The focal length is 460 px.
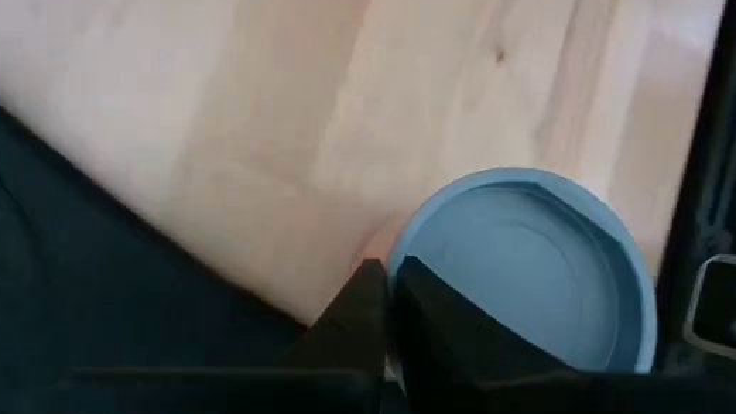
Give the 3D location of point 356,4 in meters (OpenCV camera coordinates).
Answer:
(-0.005, -0.082, 0.183)

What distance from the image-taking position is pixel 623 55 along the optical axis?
0.231 meters

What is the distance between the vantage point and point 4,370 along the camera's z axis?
132 mm

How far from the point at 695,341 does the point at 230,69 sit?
0.239 m

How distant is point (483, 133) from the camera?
0.204 metres

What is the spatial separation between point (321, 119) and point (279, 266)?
0.059m

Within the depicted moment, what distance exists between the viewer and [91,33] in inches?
5.90

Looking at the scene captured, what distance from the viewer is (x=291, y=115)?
174mm

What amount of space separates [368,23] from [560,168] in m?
0.112

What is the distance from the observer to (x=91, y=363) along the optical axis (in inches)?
5.50

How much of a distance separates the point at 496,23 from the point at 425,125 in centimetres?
5.9

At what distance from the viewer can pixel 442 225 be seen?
0.117m

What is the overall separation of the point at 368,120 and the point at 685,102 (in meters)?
0.179

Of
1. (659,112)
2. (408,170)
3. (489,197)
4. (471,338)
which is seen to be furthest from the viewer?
(659,112)

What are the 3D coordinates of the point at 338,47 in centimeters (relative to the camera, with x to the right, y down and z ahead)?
(-1.2, -6.4, 18.0)

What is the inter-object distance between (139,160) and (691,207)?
0.870 feet

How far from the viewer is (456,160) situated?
200 millimetres

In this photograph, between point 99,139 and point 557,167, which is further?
point 557,167

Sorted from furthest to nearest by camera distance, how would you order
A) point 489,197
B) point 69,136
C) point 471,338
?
point 69,136 > point 489,197 > point 471,338

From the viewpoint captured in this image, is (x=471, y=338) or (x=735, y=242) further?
(x=735, y=242)

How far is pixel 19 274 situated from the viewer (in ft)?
0.437

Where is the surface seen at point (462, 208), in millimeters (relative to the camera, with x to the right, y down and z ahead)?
(24, 0, 118)

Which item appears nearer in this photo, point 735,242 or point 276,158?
point 276,158
